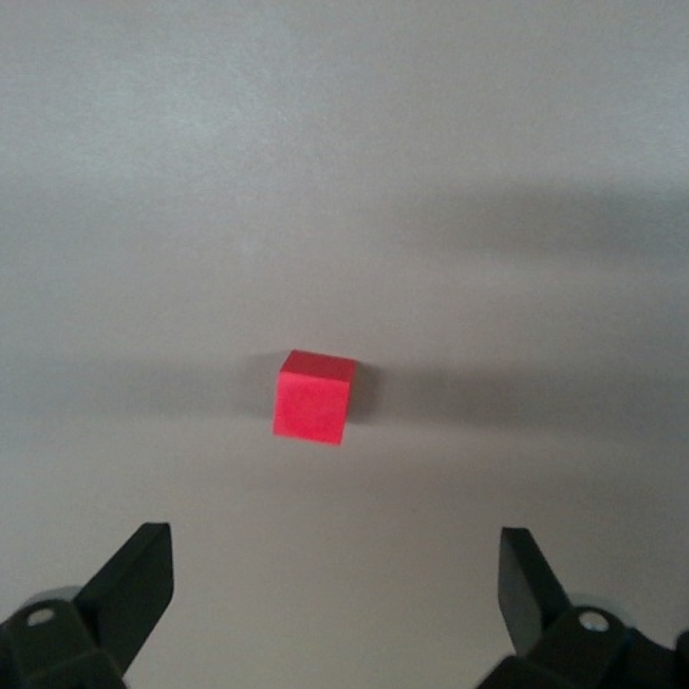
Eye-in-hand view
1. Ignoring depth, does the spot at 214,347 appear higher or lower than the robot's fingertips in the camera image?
Higher
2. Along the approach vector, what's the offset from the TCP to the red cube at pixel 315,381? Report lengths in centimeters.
9 centimeters
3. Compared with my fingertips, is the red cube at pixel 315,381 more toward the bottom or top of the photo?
Top
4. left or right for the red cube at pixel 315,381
Left
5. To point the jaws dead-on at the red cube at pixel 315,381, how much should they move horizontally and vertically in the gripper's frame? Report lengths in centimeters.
2 centimeters left and 4 centimeters up
